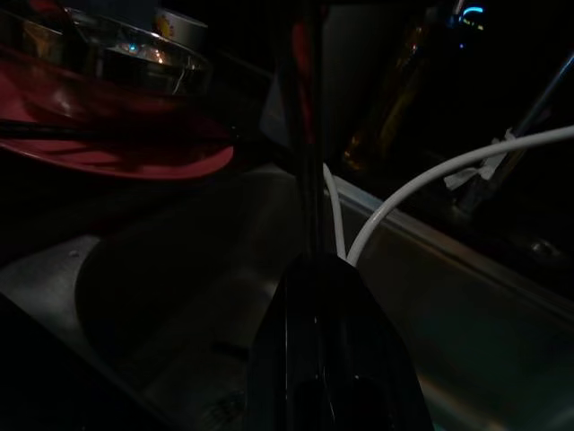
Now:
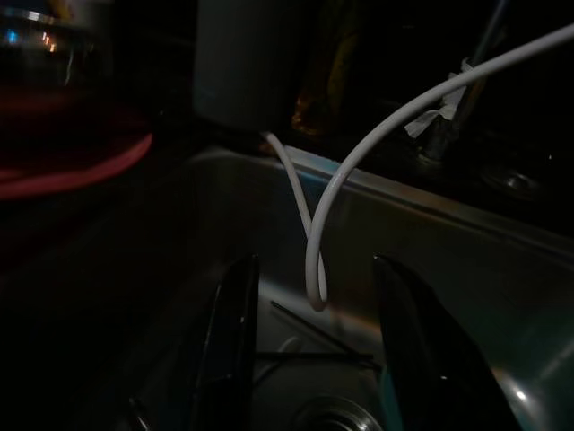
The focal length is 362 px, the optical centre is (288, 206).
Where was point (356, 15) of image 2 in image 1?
[418, 75]
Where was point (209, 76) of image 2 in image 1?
[281, 105]
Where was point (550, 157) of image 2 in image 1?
out of view
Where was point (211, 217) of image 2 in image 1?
[256, 226]
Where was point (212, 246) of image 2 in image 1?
[251, 252]
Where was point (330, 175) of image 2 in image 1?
[369, 209]
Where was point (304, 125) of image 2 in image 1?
[353, 160]
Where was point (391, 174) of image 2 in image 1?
[424, 218]
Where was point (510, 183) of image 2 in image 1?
[535, 248]
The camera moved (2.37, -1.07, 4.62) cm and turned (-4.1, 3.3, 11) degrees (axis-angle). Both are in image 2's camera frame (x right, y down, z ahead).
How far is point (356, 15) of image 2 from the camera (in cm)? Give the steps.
Same point in image 1: (418, 75)
Lens distortion: small
Without the rotation = (418, 75) rotated by (4.1, -3.3, -11) degrees = (369, 27)
Disparity in x = 369 - 356 = 13 px
Pixels from centre = 369 - 288 = 81 px
Depth = (focal length × move right - pixels from centre × move ahead) / disparity = (362 × 2.37 - 81 × 4.62) / 13 = (857.94 - 374.22) / 13 = 483.72 / 13 = 37.2 cm
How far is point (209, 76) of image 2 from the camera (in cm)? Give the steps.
Same point in image 1: (281, 105)
Lens distortion: small
Without the rotation = (281, 105) rotated by (4.1, -3.3, -11) degrees = (238, 81)
Disparity in x = 238 - 209 = 29 px
Pixels from centre = 238 - 288 = -50 px
Depth = (focal length × move right - pixels from centre × move ahead) / disparity = (362 × 2.37 - (-50) × 4.62) / 29 = (857.94 - (-231)) / 29 = 1088.94 / 29 = 37.5 cm
